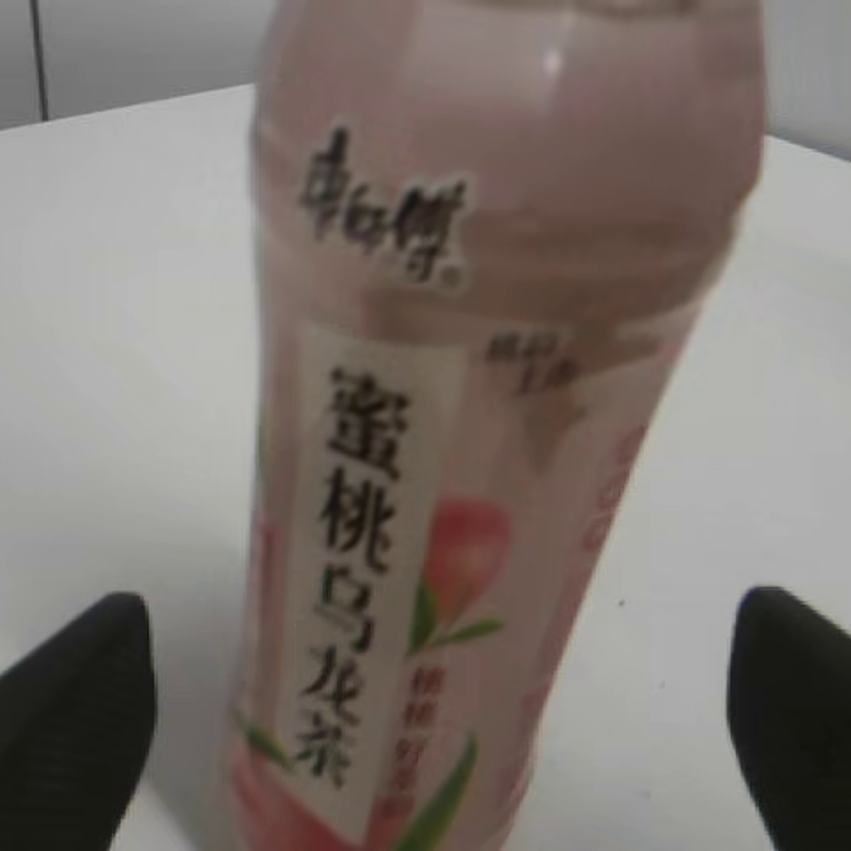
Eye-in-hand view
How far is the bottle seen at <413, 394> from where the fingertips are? 1.7 inches
